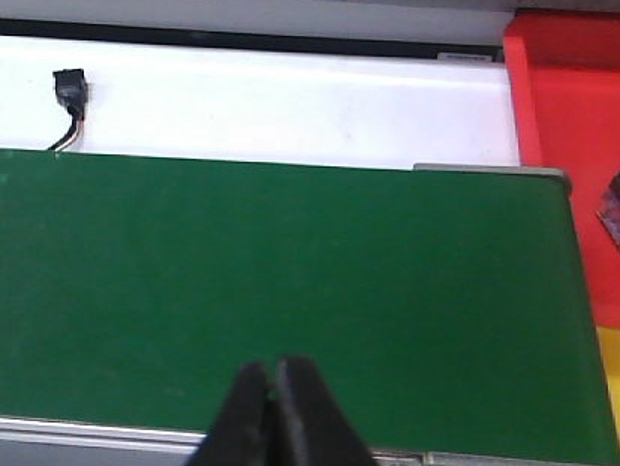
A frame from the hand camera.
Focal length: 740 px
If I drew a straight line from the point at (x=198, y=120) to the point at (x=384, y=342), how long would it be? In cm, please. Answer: 24.1 cm
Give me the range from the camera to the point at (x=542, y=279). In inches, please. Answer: 13.5 in
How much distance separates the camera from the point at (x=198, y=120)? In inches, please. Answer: 19.7 in
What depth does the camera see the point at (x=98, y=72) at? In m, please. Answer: 0.527 m
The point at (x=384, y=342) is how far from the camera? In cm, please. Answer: 32.3 cm
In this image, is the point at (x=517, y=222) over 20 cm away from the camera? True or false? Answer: True
